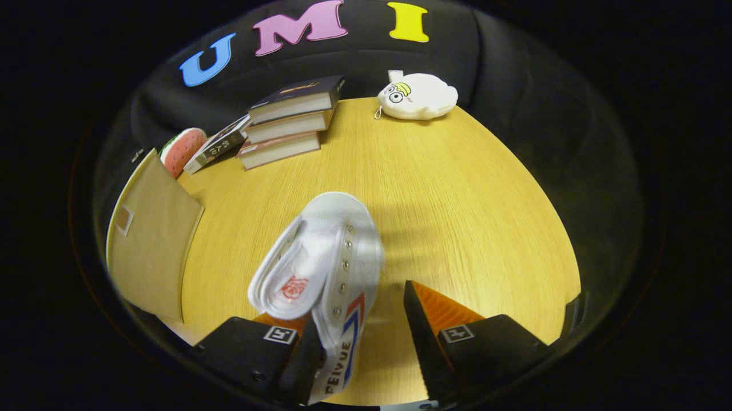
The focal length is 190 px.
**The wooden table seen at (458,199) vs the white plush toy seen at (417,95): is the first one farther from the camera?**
nope

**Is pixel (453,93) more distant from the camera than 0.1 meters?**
yep

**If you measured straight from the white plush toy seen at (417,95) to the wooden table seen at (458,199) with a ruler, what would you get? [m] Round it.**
Roughly 0.27 meters in a straight line.

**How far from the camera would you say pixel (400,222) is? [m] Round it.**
Maybe 0.22 meters.

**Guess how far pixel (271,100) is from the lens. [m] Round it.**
Depth: 0.25 meters.

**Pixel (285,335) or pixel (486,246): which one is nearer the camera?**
Going with pixel (285,335).

